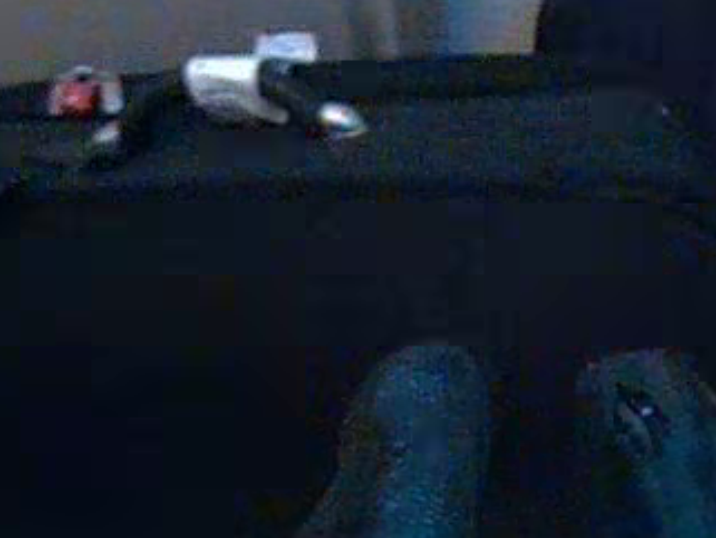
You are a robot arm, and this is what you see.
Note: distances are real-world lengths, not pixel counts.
Measured point to point, point (418, 490) and point (576, 7) are 73 centimeters apart.
Checking point (418, 490) against point (389, 150), the farther from the camera turns out to be point (389, 150).
From the lens, point (431, 476) is about 7 centimeters away.
